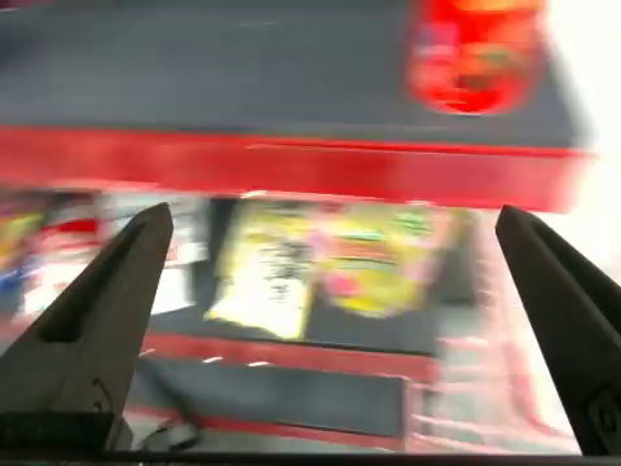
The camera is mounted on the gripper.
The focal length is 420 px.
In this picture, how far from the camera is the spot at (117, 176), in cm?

28.5 centimetres

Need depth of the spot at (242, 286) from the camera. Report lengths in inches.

24.9 inches

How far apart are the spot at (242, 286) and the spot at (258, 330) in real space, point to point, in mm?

69 millimetres

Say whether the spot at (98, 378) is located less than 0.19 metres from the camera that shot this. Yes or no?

yes

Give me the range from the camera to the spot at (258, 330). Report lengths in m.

0.614 metres

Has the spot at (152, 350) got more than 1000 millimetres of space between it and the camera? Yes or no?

no

